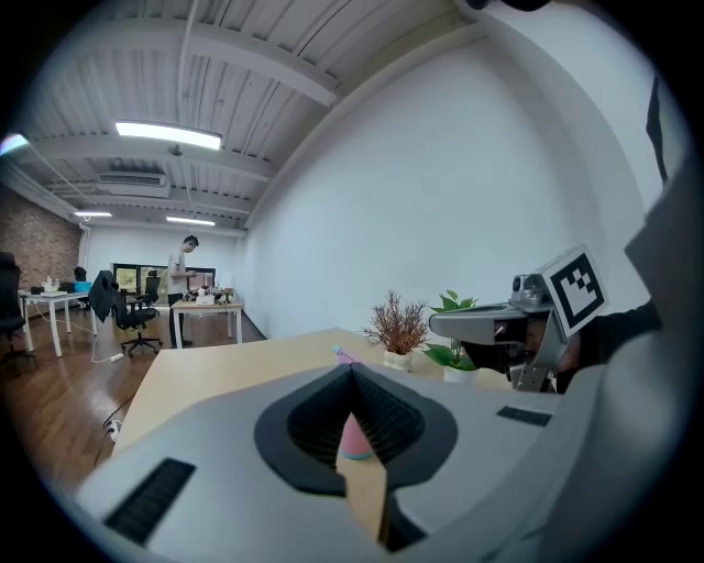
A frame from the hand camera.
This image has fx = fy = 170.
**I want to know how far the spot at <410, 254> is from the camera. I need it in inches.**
The spot at <410, 254> sits about 34.2 in away.

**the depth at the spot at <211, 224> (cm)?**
The camera is 384.1 cm from the spot at <211, 224>.

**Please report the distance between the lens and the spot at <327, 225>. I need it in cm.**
I'd estimate 143.6 cm.

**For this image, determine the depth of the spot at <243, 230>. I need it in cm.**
It's 469.1 cm away.

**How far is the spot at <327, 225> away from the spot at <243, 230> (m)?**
About 4.773 m, straight-line.

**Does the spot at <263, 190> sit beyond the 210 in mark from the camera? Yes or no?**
no

